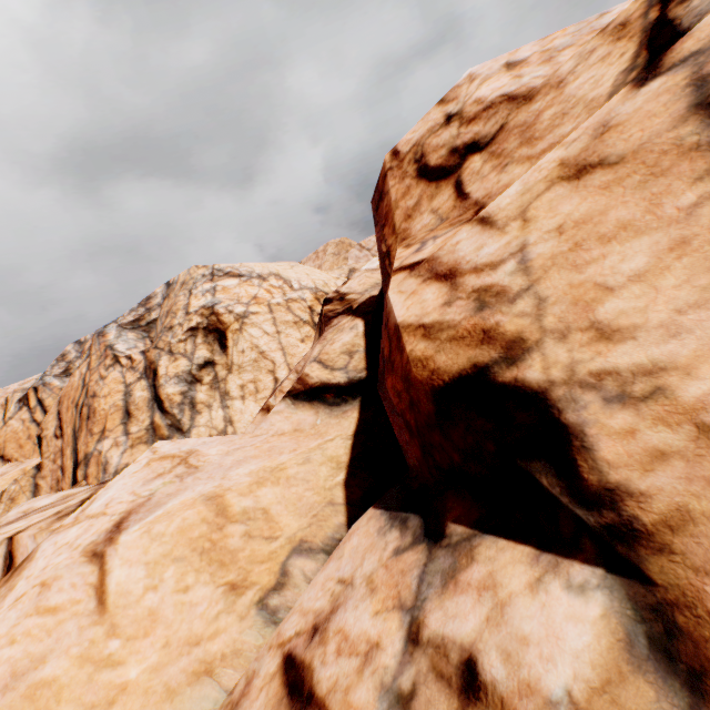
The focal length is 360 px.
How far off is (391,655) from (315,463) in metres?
3.36

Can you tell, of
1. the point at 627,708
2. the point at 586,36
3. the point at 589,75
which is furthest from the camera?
the point at 586,36

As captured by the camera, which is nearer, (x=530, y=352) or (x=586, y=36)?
(x=530, y=352)

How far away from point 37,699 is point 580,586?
4.96 metres

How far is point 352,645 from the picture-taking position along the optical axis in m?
2.43

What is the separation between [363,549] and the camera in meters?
3.17

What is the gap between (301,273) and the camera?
20.5m

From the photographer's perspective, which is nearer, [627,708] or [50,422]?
[627,708]

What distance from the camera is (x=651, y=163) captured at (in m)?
2.27

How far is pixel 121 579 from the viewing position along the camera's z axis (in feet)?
13.6

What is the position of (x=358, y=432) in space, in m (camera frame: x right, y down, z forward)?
(0.06, 1.29, 5.94)

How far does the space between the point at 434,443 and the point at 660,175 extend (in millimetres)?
2364

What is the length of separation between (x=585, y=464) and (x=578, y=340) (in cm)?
74

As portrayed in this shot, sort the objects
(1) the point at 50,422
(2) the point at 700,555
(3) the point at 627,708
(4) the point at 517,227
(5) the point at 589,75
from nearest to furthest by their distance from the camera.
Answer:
1. (3) the point at 627,708
2. (2) the point at 700,555
3. (4) the point at 517,227
4. (5) the point at 589,75
5. (1) the point at 50,422

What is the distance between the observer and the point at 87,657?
364 cm

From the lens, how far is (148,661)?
3633mm

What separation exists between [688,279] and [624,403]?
769 mm

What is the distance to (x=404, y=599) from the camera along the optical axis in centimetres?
240

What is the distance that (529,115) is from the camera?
4332 mm

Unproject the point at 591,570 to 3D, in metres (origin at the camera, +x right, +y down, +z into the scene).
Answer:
(1.26, 1.15, 1.89)

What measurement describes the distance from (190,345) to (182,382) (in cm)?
187

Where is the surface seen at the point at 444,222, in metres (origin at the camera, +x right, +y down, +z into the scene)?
(1.24, -1.84, 4.92)

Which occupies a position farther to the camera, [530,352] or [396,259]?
[396,259]
